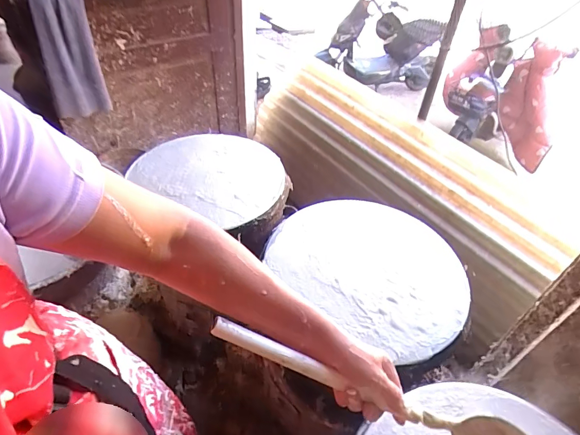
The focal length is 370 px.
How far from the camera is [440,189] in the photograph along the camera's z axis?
1.541 metres

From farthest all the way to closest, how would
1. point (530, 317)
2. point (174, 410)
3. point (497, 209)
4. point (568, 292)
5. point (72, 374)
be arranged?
1. point (497, 209)
2. point (530, 317)
3. point (568, 292)
4. point (174, 410)
5. point (72, 374)

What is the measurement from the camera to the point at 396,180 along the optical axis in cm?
169.6

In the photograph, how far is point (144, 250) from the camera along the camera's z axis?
1.114ft

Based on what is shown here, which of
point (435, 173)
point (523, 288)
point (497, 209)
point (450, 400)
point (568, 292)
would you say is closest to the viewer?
point (450, 400)

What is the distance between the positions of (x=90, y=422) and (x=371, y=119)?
6.246ft

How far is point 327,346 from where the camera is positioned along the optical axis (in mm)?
421

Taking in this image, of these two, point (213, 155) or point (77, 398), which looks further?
point (213, 155)

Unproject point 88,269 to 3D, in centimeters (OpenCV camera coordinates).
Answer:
(-52.6, 13.4, 95.5)

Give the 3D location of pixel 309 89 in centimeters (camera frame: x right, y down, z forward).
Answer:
(13.8, -93.8, 270.4)

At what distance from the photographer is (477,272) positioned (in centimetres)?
136.4

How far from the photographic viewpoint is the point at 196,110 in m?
2.049

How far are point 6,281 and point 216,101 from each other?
2.089m

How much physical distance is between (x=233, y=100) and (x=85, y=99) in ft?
3.135

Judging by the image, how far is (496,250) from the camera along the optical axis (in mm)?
1347

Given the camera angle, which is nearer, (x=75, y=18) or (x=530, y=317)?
(x=530, y=317)

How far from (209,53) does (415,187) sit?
54.87 inches

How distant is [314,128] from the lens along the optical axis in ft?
7.384

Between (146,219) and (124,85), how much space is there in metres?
1.588

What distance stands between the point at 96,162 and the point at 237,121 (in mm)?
2097

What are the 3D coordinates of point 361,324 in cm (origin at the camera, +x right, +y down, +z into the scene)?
(12.0, 18.0, 63.6)

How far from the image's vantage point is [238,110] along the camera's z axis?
2.261 m

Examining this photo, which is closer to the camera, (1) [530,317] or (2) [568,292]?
(2) [568,292]
